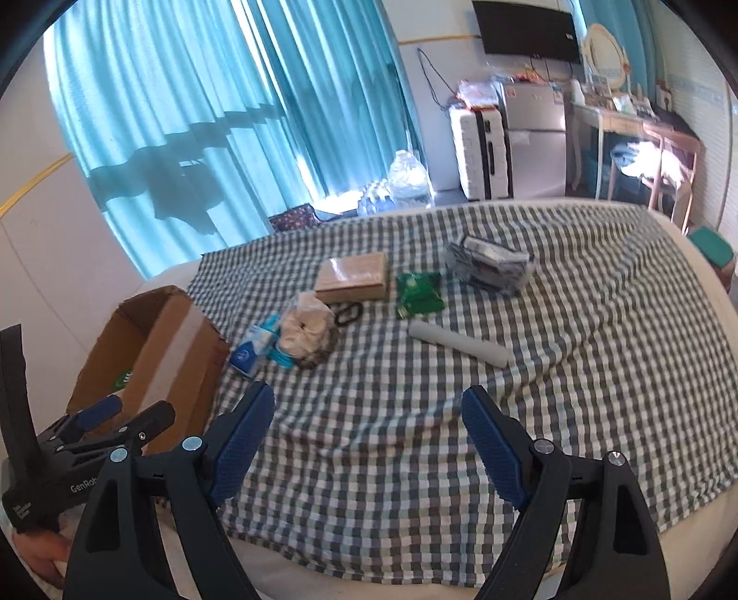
| line length the grey pouch at pixel (x=491, y=263) to the white tube at pixel (x=461, y=344) | 4.2 inches |
| the grey pouch at pixel (x=491, y=263) depth (from camera) | 12.8 inches |
| range to the green sachet at pixel (x=419, y=293) | 14.6 inches |
| point (x=396, y=499) z distance from camera | 8.9 inches |
